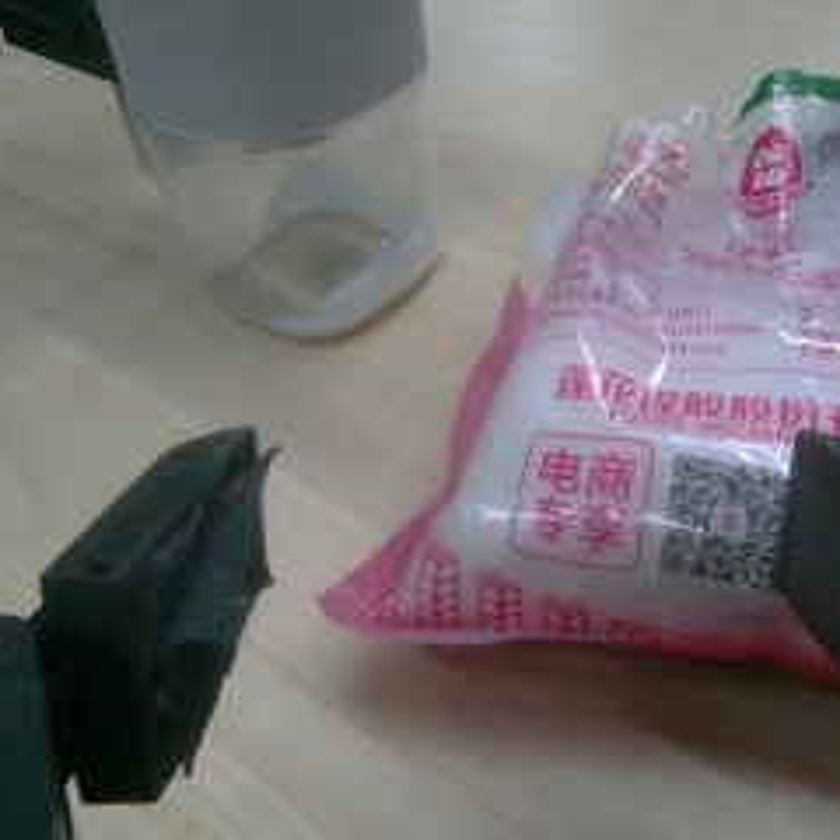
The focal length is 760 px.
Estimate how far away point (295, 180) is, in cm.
20.8
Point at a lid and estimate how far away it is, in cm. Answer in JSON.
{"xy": [246, 71], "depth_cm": 18.0}
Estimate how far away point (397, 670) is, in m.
0.166
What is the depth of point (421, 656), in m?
0.168
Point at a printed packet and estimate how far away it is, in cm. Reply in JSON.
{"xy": [813, 271], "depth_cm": 19.1}
